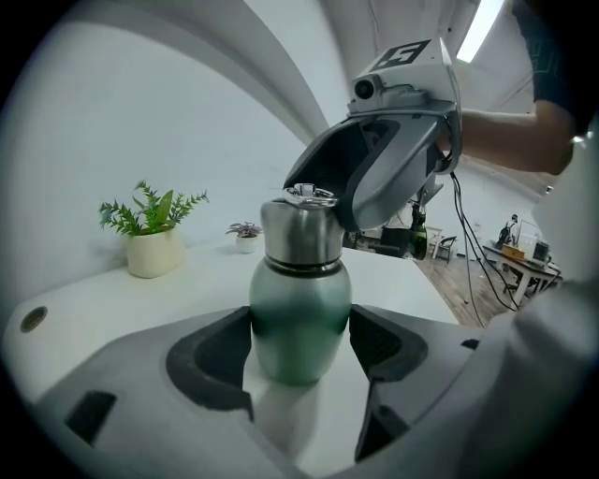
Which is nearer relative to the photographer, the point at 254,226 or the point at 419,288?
the point at 419,288

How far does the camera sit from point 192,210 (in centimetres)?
34.6

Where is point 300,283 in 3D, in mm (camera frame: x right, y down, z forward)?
(1, 21, 62)

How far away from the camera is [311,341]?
0.06 m

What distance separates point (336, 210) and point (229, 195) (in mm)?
500

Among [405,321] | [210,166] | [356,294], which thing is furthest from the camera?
[210,166]

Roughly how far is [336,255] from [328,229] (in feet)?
0.05

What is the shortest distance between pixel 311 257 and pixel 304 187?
0.03 metres

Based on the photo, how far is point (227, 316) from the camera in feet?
0.21

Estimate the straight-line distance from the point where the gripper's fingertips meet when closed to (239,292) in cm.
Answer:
14.1

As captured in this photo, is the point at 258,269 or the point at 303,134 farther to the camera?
the point at 303,134

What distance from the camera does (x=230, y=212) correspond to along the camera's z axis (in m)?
0.48

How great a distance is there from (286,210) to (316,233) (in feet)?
0.05

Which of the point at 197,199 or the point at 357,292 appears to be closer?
the point at 357,292

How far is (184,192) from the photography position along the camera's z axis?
0.32 meters

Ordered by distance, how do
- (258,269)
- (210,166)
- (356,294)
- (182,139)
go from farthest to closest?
(210,166) > (182,139) > (356,294) > (258,269)

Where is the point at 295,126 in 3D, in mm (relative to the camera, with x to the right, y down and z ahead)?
(-22, -707, 763)

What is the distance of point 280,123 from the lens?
2.056 ft

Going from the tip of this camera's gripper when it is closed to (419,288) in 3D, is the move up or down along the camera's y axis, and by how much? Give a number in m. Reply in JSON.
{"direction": "down", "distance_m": 0.054}

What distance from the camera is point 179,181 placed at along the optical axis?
0.29 m

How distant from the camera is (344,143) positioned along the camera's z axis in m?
0.11

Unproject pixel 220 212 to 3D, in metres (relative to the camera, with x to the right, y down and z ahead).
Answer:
(-0.266, -0.084, 0.440)

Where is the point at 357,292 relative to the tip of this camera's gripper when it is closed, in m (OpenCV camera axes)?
(0.094, 0.043, 0.118)

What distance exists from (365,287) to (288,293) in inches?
9.16

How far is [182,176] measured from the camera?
11.67 inches

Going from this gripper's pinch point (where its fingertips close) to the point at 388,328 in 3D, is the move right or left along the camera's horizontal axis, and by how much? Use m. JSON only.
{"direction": "right", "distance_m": 0.031}

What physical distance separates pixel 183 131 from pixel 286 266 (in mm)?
466
